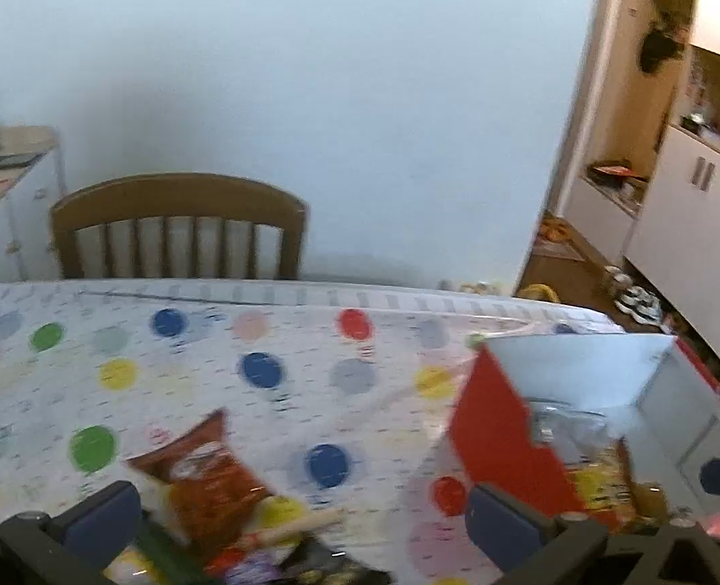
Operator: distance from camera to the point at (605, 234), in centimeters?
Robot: 259
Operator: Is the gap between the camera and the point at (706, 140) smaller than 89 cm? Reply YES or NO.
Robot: NO
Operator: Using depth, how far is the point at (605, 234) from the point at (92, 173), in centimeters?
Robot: 253
